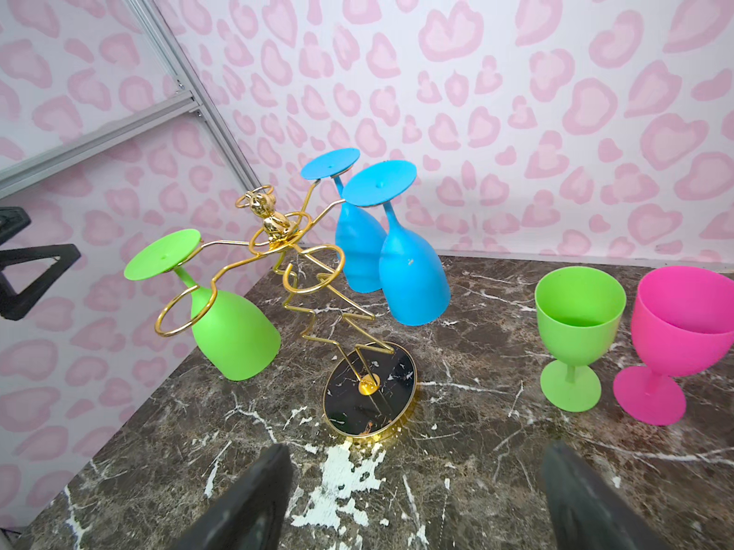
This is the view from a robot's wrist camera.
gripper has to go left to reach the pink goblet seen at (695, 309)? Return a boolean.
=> false
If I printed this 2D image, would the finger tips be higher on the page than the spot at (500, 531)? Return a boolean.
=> true
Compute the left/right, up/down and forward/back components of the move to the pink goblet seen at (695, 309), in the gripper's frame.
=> 0.298 meters to the right; 0.084 meters down; 0.215 meters forward
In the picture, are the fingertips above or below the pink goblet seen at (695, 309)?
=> below
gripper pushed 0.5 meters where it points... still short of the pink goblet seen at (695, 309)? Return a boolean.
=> false
